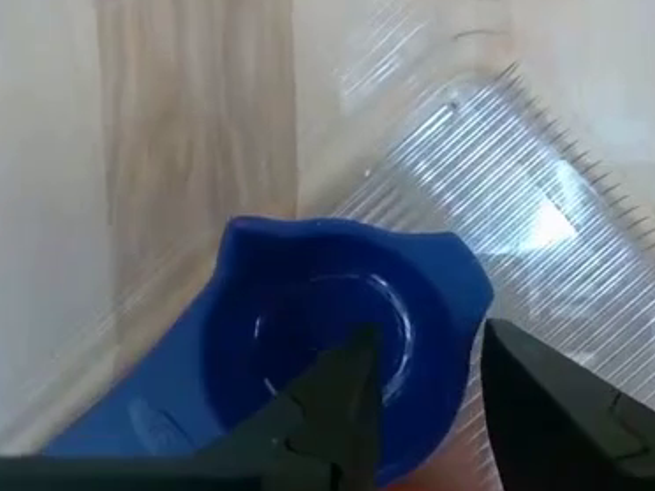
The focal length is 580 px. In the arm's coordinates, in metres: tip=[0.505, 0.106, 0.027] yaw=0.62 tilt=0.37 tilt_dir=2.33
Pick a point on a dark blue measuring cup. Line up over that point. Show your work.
Dark blue measuring cup: pixel (321, 277)
Going straight down, the gripper lands at: (433, 339)
Error right in the image: about -0.023 m
Error up in the image: about 0.012 m
Image right, in the arm's axes = (cos(yaw), sin(yaw)) = (cos(0.62), sin(0.62)) = (0.814, 0.581)
Image up, in the arm's axes = (-sin(yaw), cos(yaw)) = (-0.581, 0.814)
Move = error right * image right + error up * image up = -0.023 * (0.814, 0.581) + 0.012 * (-0.581, 0.814) = (-0.026, -0.004) m
New position = tip + move = (0.505, 0.106) + (-0.026, -0.004) = (0.479, 0.102) m
Distance to move = sqrt((-0.026)^2 + (-0.004)^2) = 0.026 m
Lined up before moving (within 0.02 m)? 0.026 >= 0.02, so no
